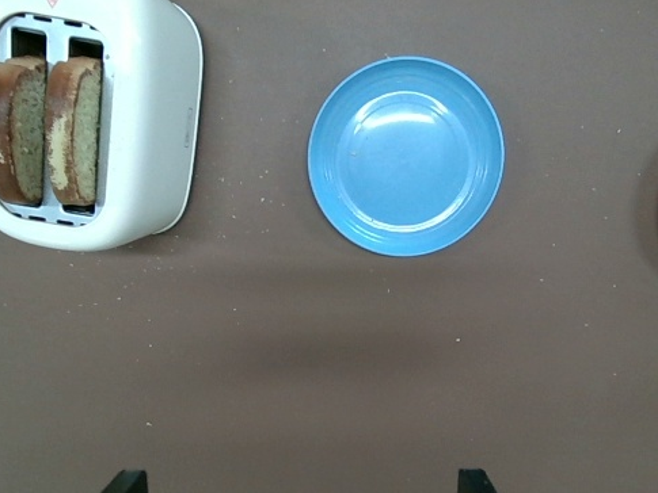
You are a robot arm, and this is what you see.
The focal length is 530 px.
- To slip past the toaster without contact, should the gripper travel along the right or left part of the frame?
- right
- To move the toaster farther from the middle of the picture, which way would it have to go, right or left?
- left
